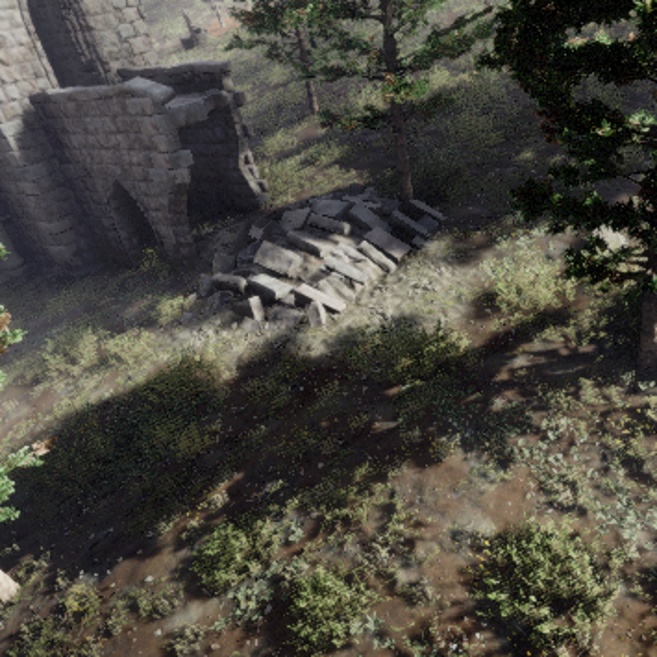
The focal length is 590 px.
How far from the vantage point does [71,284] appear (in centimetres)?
2125

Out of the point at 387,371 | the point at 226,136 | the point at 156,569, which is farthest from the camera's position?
the point at 226,136

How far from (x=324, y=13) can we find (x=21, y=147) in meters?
10.6

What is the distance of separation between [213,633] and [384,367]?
6078 mm

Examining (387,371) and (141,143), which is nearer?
(387,371)

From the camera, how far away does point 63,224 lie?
2083 cm

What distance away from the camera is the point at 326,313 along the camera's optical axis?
1448 cm

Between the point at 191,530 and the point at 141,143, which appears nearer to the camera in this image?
the point at 191,530

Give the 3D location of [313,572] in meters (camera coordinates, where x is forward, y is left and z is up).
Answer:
(8.39, 0.22, -3.64)

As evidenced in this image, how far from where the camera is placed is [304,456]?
1082 cm

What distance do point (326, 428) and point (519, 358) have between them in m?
4.00

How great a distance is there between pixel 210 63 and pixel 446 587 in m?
16.4

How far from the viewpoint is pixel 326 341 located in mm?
13598

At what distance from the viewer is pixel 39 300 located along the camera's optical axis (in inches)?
823

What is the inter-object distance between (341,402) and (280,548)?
11.1ft

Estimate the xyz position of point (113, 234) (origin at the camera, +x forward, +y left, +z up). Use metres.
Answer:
(20.72, 6.79, 2.82)

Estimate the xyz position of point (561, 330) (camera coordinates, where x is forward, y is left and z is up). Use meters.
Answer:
(11.63, -4.72, -0.07)

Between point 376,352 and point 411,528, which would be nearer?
point 411,528

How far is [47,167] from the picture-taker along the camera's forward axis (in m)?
20.3

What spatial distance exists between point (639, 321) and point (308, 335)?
23.3ft

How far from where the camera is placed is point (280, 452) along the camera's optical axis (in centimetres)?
1110

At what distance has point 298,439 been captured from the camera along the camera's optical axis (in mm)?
11174

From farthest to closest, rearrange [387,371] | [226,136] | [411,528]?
[226,136]
[387,371]
[411,528]
